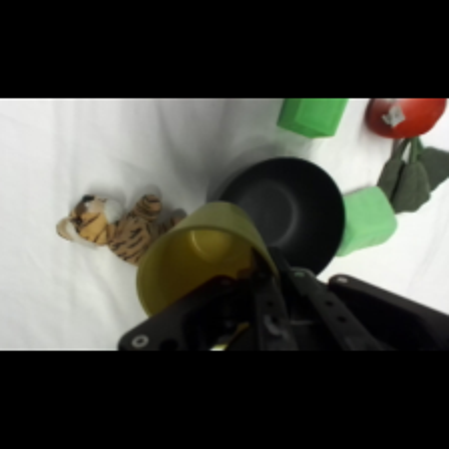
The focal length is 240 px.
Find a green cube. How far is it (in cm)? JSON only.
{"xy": [311, 113], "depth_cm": 28.2}
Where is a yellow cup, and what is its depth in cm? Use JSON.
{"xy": [195, 263], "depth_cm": 19.0}
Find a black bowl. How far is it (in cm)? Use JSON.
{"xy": [289, 209], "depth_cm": 36.2}
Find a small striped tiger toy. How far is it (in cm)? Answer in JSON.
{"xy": [115, 225], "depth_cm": 28.9}
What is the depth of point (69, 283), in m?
0.344
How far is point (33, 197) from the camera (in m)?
0.304
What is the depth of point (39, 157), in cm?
29.3
